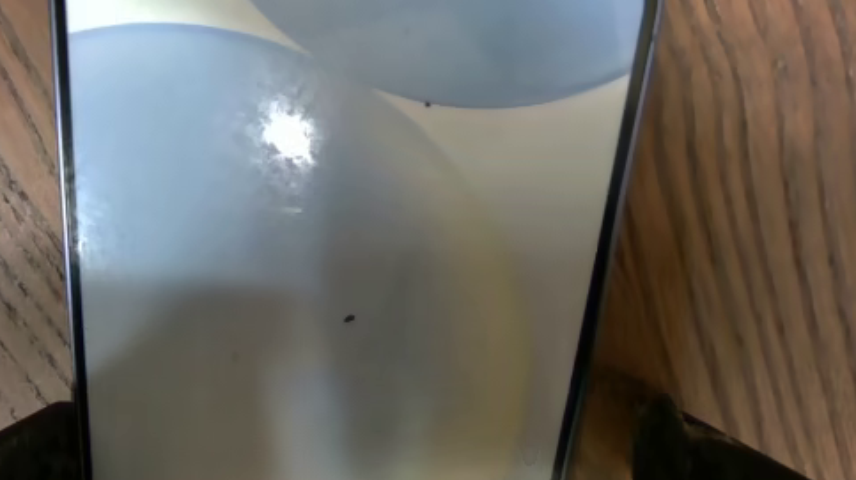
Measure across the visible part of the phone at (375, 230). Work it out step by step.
Actual span ≈ 8.4 cm
Edges: (66, 230), (614, 230)
Span in pixels = 614 - 66 = 548 px
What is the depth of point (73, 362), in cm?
9.5
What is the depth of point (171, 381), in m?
0.091
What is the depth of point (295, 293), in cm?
8.6
